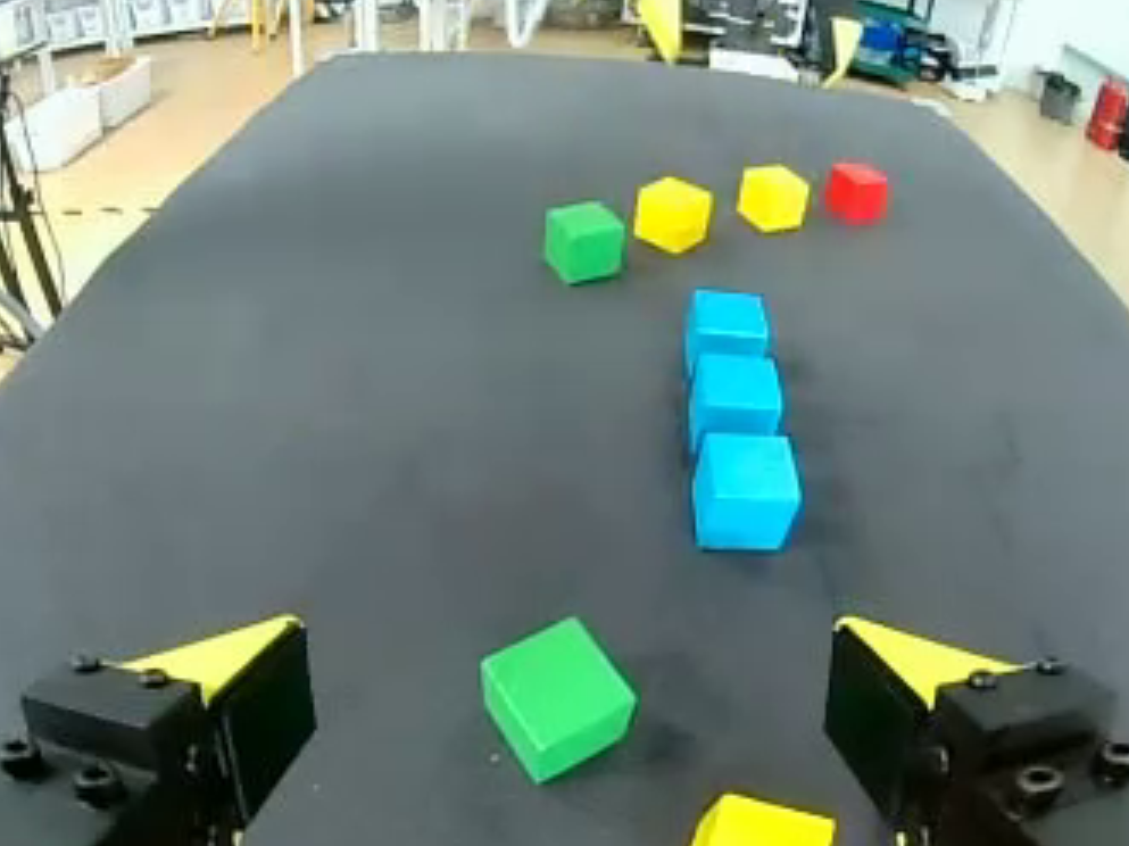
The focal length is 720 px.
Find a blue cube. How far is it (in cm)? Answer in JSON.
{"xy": [745, 472], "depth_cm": 23.6}
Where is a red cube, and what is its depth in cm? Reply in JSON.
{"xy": [857, 189], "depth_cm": 44.2}
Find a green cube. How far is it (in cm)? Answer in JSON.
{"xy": [554, 694], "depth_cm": 16.9}
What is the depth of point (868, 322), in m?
0.366
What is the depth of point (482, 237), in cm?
40.1
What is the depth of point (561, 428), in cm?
28.7
